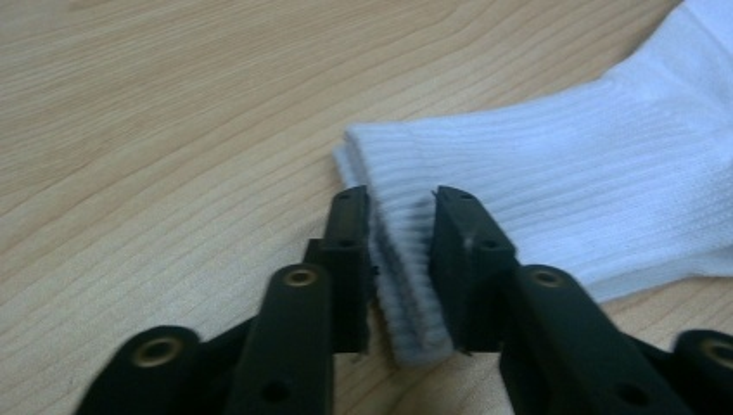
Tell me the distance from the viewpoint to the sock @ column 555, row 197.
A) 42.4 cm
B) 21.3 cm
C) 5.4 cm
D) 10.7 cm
D) 10.7 cm
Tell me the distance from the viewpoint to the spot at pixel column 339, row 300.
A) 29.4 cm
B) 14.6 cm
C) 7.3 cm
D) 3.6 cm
C) 7.3 cm
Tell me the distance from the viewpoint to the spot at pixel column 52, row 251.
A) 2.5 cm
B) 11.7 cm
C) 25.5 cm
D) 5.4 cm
B) 11.7 cm
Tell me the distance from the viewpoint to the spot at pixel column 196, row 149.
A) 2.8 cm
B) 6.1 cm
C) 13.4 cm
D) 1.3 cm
C) 13.4 cm
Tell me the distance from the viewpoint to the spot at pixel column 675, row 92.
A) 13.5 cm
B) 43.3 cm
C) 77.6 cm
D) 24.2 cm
A) 13.5 cm
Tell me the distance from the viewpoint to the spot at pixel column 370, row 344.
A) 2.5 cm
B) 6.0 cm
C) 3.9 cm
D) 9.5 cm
D) 9.5 cm
